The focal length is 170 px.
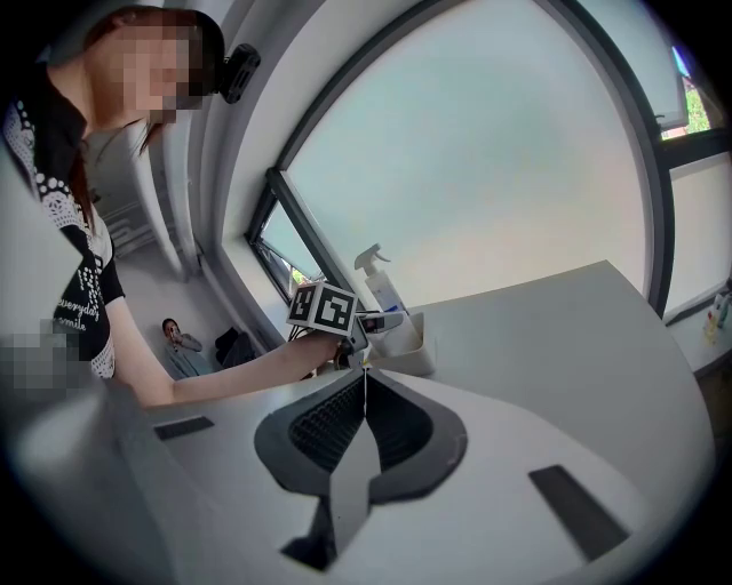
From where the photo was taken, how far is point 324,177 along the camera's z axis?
34.53 inches

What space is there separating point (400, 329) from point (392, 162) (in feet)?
2.349

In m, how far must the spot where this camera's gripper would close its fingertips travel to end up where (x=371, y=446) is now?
0.241

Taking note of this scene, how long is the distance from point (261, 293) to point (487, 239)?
1.831 m

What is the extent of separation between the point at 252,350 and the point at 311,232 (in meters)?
1.697

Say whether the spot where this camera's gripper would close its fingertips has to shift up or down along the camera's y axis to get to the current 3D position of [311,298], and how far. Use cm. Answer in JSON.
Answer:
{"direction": "up", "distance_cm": 3.8}

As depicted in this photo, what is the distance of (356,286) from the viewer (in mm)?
1182

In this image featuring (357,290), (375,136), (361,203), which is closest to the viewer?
(375,136)

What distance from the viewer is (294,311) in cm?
24.8

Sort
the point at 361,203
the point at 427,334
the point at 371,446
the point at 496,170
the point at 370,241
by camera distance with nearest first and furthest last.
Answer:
the point at 371,446, the point at 427,334, the point at 496,170, the point at 361,203, the point at 370,241

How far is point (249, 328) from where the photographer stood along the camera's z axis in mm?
1914

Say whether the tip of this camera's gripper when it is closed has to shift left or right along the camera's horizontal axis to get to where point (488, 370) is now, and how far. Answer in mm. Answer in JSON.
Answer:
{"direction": "right", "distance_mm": 209}

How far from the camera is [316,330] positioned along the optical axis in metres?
0.253

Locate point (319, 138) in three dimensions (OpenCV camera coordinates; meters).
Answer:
(-0.256, -0.816, 0.753)

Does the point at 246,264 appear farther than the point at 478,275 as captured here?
Yes

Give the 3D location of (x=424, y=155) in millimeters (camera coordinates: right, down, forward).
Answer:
(237, -538, 582)

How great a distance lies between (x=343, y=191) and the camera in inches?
34.03

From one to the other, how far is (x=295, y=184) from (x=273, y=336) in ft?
5.411

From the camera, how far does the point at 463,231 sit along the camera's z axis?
663mm

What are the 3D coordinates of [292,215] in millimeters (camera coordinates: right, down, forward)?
(-478, -467, 1012)

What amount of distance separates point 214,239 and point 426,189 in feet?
6.696

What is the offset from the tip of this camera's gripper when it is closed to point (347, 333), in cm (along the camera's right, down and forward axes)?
(-2.1, 1.1, 13.5)

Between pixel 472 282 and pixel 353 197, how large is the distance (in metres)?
0.743

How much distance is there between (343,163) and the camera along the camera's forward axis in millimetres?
776

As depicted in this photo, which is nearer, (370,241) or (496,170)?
(496,170)

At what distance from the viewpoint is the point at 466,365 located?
273mm

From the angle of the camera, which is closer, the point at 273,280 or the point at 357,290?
the point at 357,290
